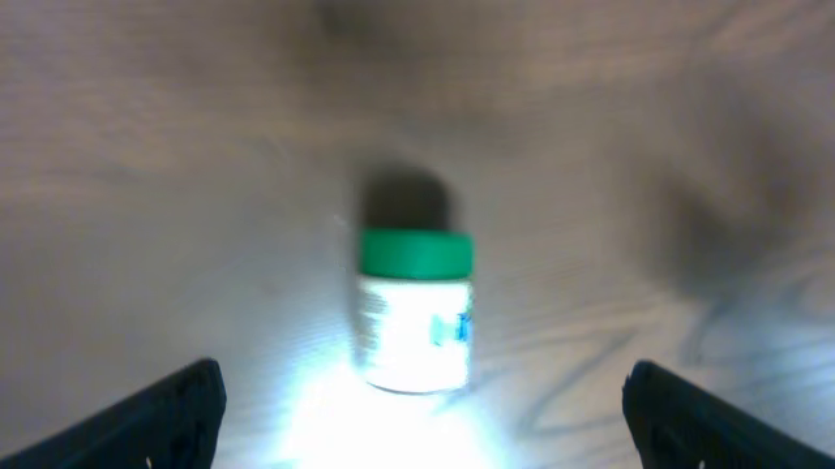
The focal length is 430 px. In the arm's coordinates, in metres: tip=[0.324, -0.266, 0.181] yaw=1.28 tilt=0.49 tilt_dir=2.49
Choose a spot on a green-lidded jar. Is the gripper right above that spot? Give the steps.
Green-lidded jar: at (415, 261)
Where the gripper would land: (372, 296)
Gap right in the picture ≈ 0.021 m
Gap up in the picture ≈ 0.020 m
Picture right, in the arm's axes = (cos(yaw), sin(yaw)) = (cos(1.28), sin(1.28)) = (0.287, 0.958)
Picture up, in the arm's axes = (-sin(yaw), cos(yaw)) = (-0.958, 0.287)
Move = gap right * picture right + gap up * picture up = 0.021 * (0.287, 0.958) + 0.020 * (-0.958, 0.287) = (-0.013, 0.026) m
Target = tip + move = (0.324, -0.266) + (-0.013, 0.026) = (0.311, -0.240) m
Length of the move = sqrt((-0.013)^2 + 0.026^2) = 0.029 m
Lined up (within 0.02 m)? 0.029 >= 0.02, so no
